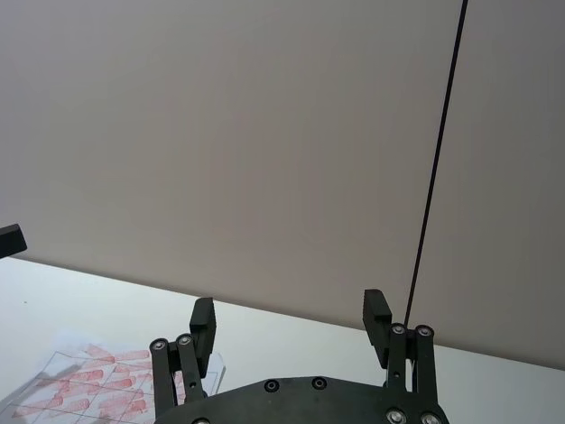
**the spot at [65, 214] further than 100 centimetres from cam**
No

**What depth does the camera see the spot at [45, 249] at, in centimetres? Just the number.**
59.6

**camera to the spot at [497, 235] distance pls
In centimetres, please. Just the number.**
40.9

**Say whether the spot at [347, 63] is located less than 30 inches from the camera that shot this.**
Yes

